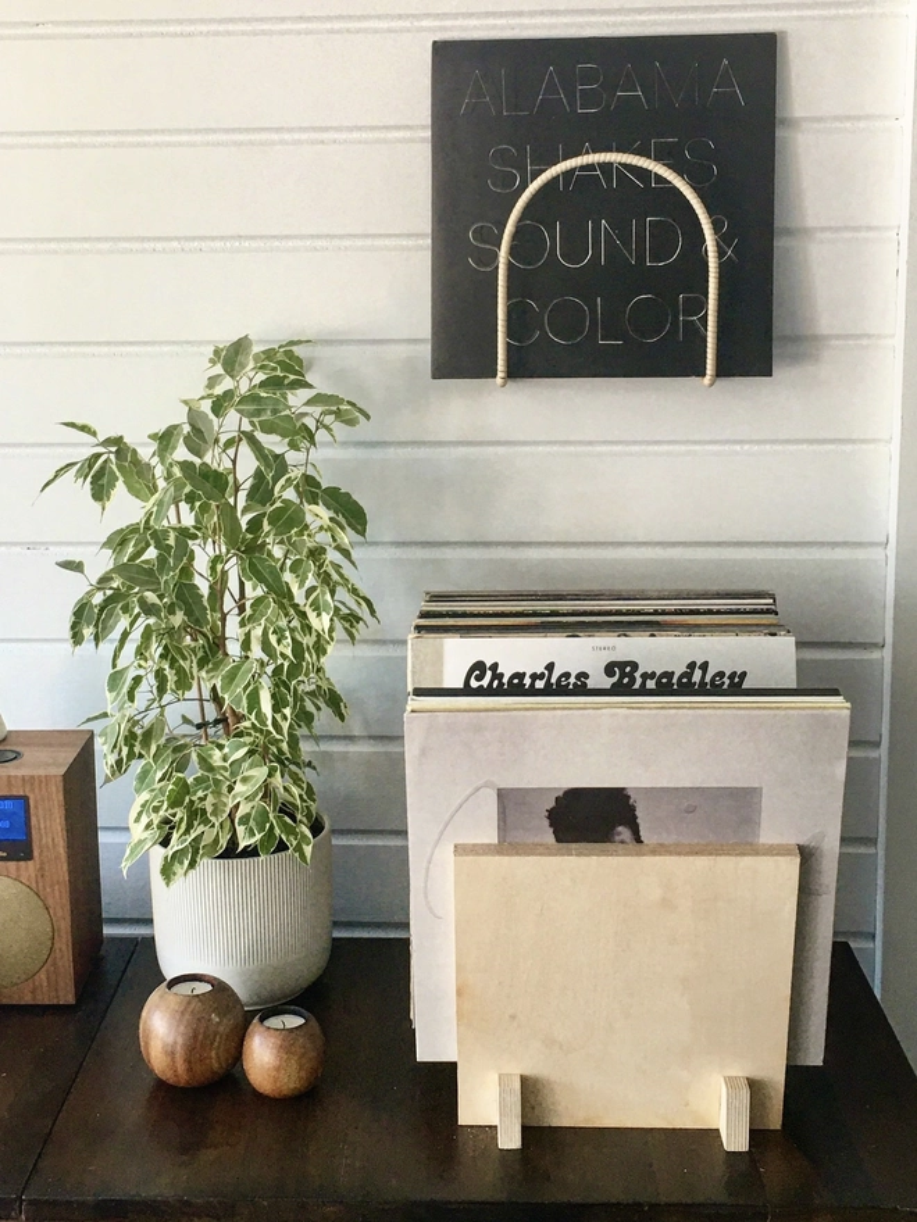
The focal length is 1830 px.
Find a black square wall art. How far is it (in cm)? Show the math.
Pixel: (602, 214)
Endpoints: (432, 353), (774, 53)
Span in the image = √((774 - 432)² + (353 - 53)²) = 455 px
Real span ≈ 38.4 cm
Depth = focal length × real span / span in the image = 1830 × 38.4 / 455 = 154.4 cm
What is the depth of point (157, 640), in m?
1.463
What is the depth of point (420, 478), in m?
1.616
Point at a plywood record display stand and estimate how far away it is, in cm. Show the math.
Pixel: (624, 983)
Endpoints: (457, 989), (791, 981)
Span in the image = √((791 - 457)² + (989 - 981)²) = 334 px
Real span ≈ 24.5 cm
Depth = focal length × real span / span in the image = 1830 × 24.5 / 334 = 134.2 cm
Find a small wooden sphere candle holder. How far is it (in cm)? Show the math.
Pixel: (192, 1029)
Endpoints: (175, 1085), (209, 976)
Span in the image = √((209 - 175)² + (1085 - 976)²) = 114 px
Real span ≈ 8.6 cm
Depth = focal length × real span / span in the image = 1830 × 8.6 / 114 = 138.1 cm
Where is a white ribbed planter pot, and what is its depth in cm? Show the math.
Pixel: (248, 921)
Endpoints: (153, 926), (329, 917)
Span in the image = √((329 - 153)² + (926 - 917)²) = 176 px
Real span ≈ 14.4 cm
Depth = focal length × real span / span in the image = 1830 × 14.4 / 176 = 149.7 cm
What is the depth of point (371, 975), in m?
1.585
